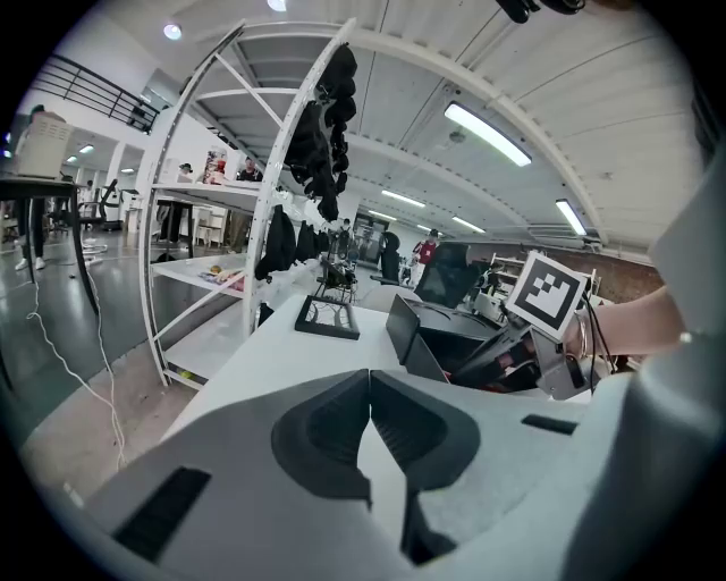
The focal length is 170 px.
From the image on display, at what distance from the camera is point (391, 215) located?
4.634 m

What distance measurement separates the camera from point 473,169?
2.392 meters

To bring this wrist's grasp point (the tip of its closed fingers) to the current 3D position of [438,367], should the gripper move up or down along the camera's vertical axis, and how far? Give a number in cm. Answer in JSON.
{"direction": "down", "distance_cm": 3.5}

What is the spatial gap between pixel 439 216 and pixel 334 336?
17.274 feet

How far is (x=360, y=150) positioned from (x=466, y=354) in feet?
12.407

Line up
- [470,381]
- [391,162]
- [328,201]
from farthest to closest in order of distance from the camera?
1. [391,162]
2. [328,201]
3. [470,381]

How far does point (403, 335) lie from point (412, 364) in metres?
0.058

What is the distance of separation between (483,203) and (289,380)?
186.11 inches

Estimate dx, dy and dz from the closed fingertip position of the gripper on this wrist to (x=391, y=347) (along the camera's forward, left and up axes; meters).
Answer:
(0.191, -0.040, -0.058)

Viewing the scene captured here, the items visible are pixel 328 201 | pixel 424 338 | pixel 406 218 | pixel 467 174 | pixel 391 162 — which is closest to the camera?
pixel 424 338

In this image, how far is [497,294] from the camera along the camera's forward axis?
2487 mm

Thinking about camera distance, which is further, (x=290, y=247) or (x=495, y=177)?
(x=495, y=177)

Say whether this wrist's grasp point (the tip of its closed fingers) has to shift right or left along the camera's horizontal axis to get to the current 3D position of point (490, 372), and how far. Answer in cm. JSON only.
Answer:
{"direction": "right", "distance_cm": 13.3}

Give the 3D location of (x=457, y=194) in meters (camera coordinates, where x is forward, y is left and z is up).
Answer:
(3.463, -2.167, 2.181)

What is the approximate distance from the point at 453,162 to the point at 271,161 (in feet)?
10.812

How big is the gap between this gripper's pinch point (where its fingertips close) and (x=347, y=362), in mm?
139

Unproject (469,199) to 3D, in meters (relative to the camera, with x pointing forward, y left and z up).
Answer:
(3.445, -2.456, 2.093)

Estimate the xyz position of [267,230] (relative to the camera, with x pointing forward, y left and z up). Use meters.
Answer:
(0.487, 0.314, 0.179)

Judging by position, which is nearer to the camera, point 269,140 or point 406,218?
point 269,140

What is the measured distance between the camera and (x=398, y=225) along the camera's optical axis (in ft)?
15.728

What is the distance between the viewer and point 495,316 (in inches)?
80.65

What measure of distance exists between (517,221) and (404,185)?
3.001 m

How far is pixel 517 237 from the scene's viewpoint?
148.96 inches

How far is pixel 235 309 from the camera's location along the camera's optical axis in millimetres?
1373

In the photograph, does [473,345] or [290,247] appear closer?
[473,345]

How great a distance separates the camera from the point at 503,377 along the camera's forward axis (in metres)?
0.146

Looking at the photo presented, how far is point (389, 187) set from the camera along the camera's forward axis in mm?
4285
